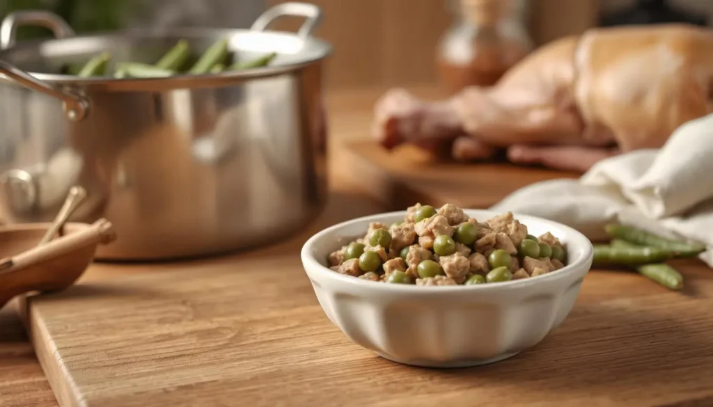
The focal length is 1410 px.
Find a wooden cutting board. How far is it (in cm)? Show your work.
Pixel: (431, 176)
Opposite edges: (336, 170), (578, 176)
Span in pixels = √((578 - 336)² + (176 - 170)²) = 242 px
Real span ≈ 15.7 cm
Distance = focal length · real span / span in pixels = 1410 · 15.7 / 242 = 91.5 cm
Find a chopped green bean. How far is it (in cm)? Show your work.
Pixel: (652, 239)
Opposite edges: (604, 228), (704, 250)
Span in pixels = √((704 - 604)² + (250 - 228)²) = 102 px
Real span ≈ 5.5 cm
Distance = focal length · real span / span in pixels = 1410 · 5.5 / 102 = 76.0 cm
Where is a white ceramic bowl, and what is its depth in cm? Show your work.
Pixel: (447, 306)
Opposite edges: (319, 299), (573, 303)
Span in pixels = √((573 - 319)² + (303 - 299)²) = 254 px
Real span ≈ 11.2 cm
Distance = focal length · real span / span in pixels = 1410 · 11.2 / 254 = 62.2 cm
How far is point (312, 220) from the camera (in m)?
0.849
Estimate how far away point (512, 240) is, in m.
0.641
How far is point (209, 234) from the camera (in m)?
0.785
